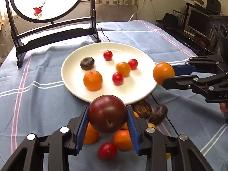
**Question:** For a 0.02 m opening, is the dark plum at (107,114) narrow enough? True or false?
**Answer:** False.

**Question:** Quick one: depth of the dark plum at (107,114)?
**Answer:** 10.1 cm.

